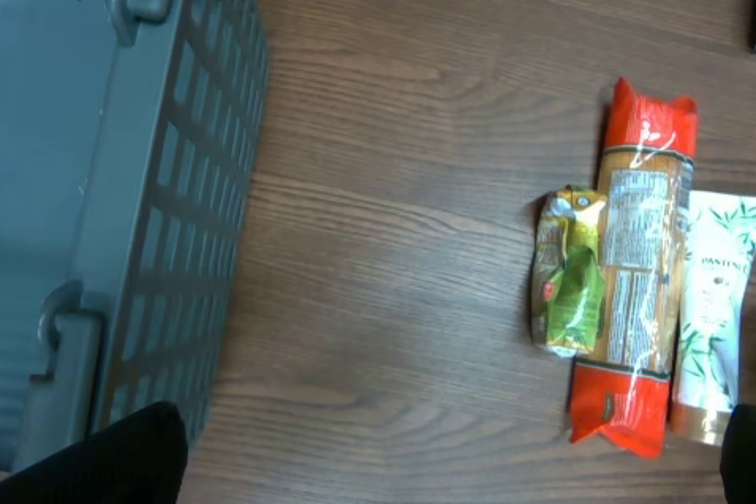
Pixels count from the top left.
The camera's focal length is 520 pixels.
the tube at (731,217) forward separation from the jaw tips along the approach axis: 13.3 inches.
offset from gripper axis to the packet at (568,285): 3.6 inches to the right, then 4.9 inches down.
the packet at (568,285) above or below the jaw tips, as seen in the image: Above.
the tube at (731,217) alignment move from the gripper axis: 9.7 inches to the right, then 3.8 inches down.
